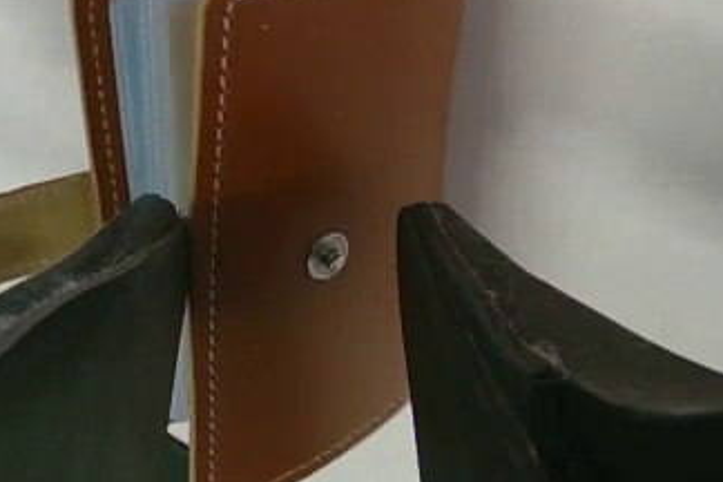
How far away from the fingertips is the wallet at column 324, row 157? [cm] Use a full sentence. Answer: From the end effector fingertips to the wallet at column 324, row 157 it is 1.3 centimeters.
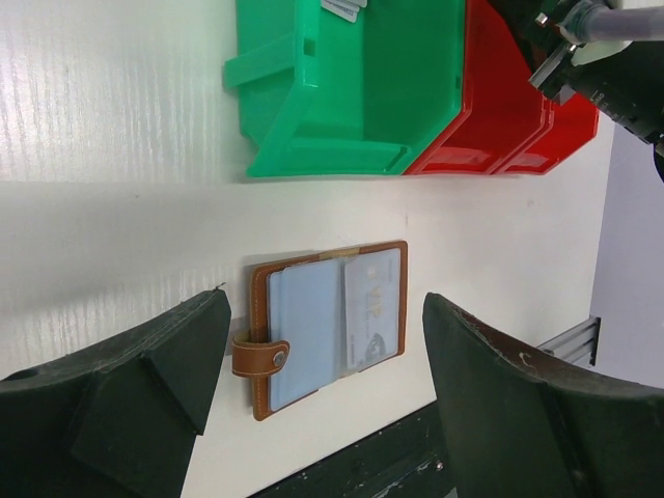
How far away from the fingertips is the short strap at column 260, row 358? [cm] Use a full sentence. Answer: From the end effector fingertips to the short strap at column 260, row 358 it is 11.1 centimeters.
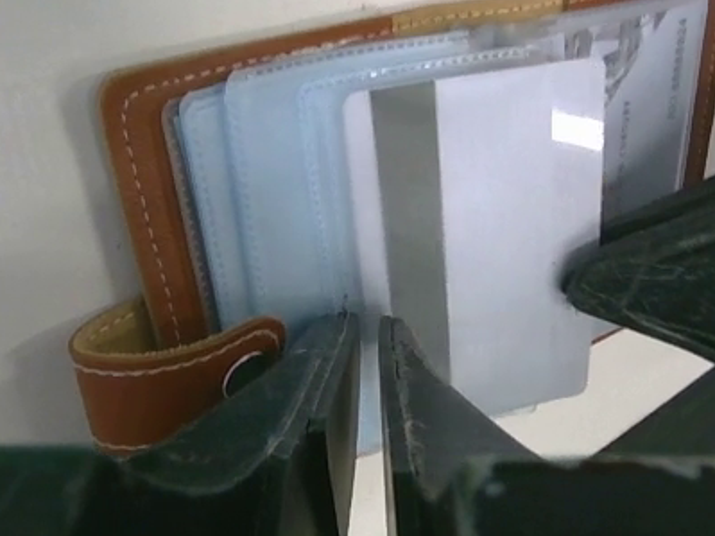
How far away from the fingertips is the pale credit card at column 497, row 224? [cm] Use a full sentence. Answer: From the end effector fingertips to the pale credit card at column 497, row 224 it is 3.8 centimeters.
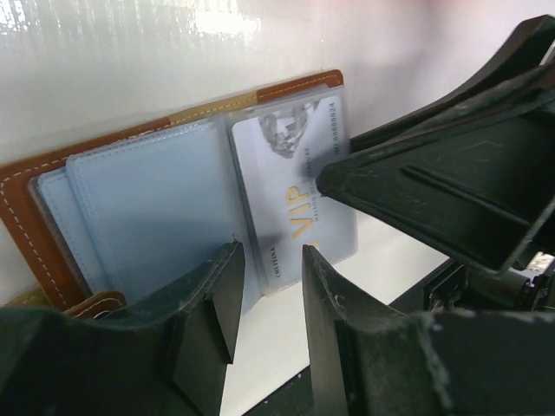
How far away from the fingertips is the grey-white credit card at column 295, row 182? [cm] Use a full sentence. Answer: From the end effector fingertips to the grey-white credit card at column 295, row 182 it is 3.5 centimeters.
